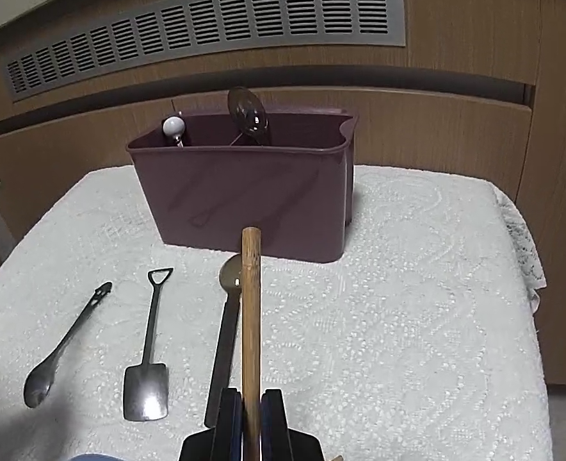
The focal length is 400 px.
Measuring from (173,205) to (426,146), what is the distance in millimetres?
294

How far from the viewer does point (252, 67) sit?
435 mm

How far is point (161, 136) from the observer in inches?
14.16

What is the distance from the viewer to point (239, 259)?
34.1 centimetres

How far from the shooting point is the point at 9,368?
26.0cm

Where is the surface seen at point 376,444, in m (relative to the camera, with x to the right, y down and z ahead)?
(0.057, 0.120, 0.198)

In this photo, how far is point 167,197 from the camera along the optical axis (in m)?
0.336

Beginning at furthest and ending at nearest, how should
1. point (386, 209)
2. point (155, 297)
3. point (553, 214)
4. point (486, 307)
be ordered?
1. point (553, 214)
2. point (386, 209)
3. point (155, 297)
4. point (486, 307)

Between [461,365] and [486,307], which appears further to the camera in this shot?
[486,307]

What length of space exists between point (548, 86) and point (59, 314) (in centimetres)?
55.5

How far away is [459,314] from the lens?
270 millimetres

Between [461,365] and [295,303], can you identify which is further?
[295,303]

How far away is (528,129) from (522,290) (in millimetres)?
213

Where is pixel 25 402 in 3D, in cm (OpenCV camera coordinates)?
(-19.7, 12.5, 23.2)

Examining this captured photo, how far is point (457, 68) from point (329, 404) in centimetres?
36.1

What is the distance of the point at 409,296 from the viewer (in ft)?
0.951

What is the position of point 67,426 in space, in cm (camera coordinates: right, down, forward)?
(-14.8, 13.1, 21.7)

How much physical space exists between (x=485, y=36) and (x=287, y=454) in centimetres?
43.0

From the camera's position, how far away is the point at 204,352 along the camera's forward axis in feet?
0.865

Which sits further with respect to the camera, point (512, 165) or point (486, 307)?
point (512, 165)

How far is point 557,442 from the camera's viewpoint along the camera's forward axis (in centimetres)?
58.4

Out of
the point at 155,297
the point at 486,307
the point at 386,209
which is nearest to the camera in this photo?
the point at 486,307

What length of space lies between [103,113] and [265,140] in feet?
1.005
